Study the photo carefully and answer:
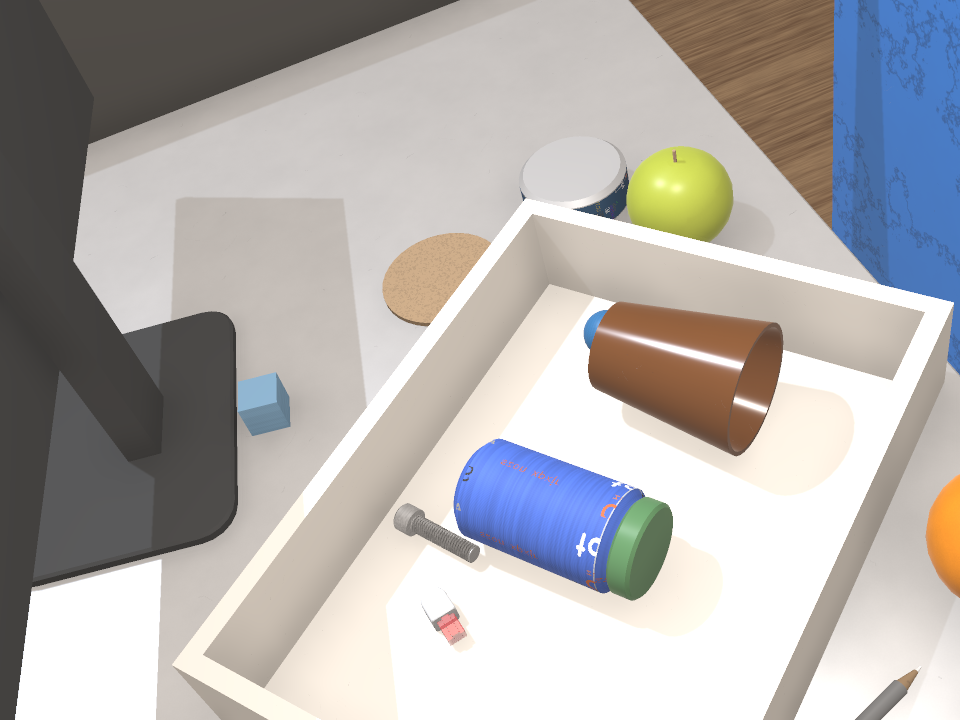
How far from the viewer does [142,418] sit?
828 millimetres

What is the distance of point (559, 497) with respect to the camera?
67.8 centimetres

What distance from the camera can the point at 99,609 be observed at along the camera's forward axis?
781 millimetres

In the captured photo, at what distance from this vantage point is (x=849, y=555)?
2.089 feet

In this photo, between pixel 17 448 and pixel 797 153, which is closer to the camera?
pixel 17 448

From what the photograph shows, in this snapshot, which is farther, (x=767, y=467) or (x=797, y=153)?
(x=797, y=153)

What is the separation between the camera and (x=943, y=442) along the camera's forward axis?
2.378 ft

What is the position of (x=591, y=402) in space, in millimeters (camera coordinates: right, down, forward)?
(76, 29, 801)

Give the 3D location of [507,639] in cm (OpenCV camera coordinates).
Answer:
(1.6, 16.6, 69.8)

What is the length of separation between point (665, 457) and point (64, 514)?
422mm

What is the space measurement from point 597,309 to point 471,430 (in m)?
0.134

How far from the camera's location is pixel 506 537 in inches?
27.30

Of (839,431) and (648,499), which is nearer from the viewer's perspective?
(648,499)

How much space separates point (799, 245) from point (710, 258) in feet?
0.414

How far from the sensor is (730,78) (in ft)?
7.039

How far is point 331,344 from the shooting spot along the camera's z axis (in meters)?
0.896

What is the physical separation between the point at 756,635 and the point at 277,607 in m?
0.280
